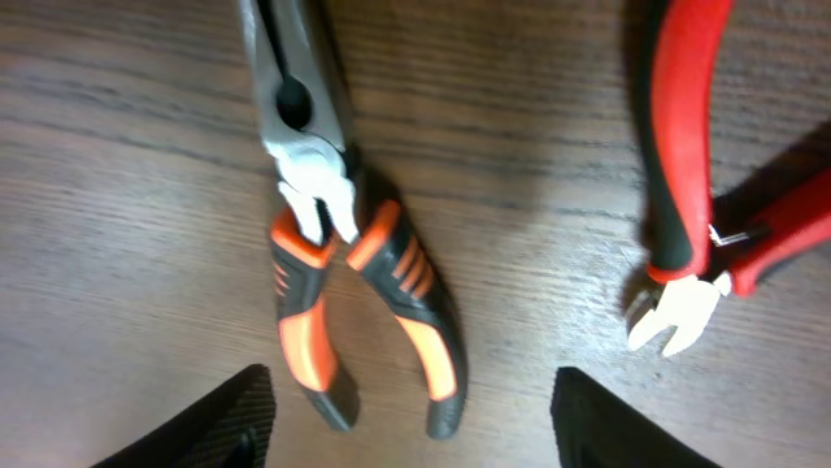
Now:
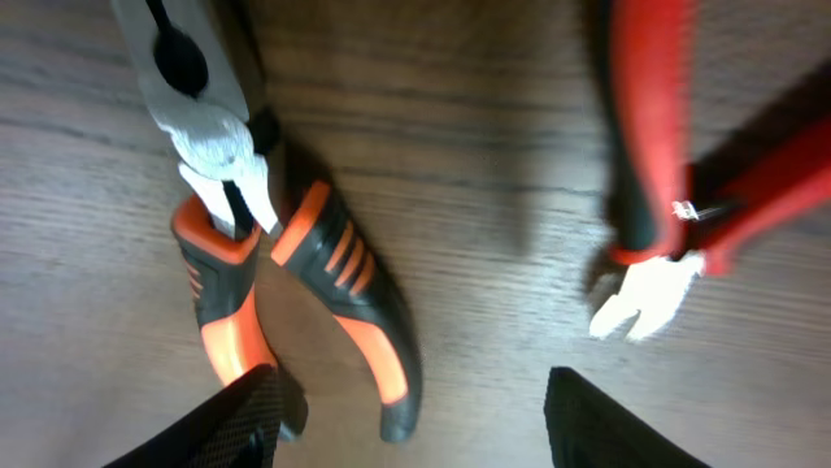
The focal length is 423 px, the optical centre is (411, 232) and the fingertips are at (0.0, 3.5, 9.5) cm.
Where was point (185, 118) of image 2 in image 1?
[290, 147]
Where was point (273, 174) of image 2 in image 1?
[357, 194]
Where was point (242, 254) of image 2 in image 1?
[322, 259]
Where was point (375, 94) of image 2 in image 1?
[443, 129]
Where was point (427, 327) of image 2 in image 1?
[475, 333]
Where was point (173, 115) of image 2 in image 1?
[282, 144]
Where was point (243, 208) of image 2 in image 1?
[328, 221]
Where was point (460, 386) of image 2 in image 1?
[501, 392]
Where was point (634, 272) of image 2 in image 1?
[667, 289]
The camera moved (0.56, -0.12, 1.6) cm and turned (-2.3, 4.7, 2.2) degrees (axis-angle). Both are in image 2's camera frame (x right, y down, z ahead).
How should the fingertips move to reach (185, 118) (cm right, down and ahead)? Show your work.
Same point in image 1: (290, 147)
Lens distortion: small
With the camera's turn undone = (290, 147) rotated by (2.3, -4.7, -2.2) degrees = (247, 132)
Disparity in x = 247 - 185 = 62 px
Pixels from centre = 247 - 411 = -164 px
Depth = (focal length * move right - pixels from centre * move ahead) / disparity = (423 * 0.56 - (-164) * 1.6) / 62 = (236.88 - (-262.4)) / 62 = 499.28 / 62 = 8.1 cm
Right of the camera = (x - centre x) * depth / focal length = (185 - 411) * 8.1 / 423 = -4.3 cm
Down from the camera = (y - centre y) * depth / focal length = (118 - 232) * 8.1 / 423 = -2.2 cm
From the fingertips = (right, down, depth) - fingertips = (-4.3, -2.2, 8.1) - (0.0, 3.5, 9.5) = (-4.3, -5.7, -1.4) cm
Would the fingertips close on that exact spot? no
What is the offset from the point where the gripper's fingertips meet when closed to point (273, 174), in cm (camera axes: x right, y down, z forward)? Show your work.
Same point in image 1: (357, 194)
Lens distortion: small
With the camera's turn undone = (357, 194) rotated by (2.3, -4.7, -2.2) degrees = (319, 179)
Disparity in x = 319 - 273 = 46 px
Pixels from centre = 319 - 411 = -92 px
Depth = (focal length * move right - pixels from centre * move ahead) / disparity = (423 * 0.56 - (-92) * 1.6) / 46 = (236.88 - (-147.2)) / 46 = 384.08 / 46 = 8.3 cm
Right of the camera = (x - centre x) * depth / focal length = (273 - 411) * 8.3 / 423 = -2.7 cm
Down from the camera = (y - centre y) * depth / focal length = (174 - 232) * 8.3 / 423 = -1.1 cm
From the fingertips = (right, down, depth) - fingertips = (-2.7, -1.1, 8.3) - (0.0, 3.5, 9.5) = (-2.7, -4.6, -1.2) cm
Would the fingertips close on that exact spot? no
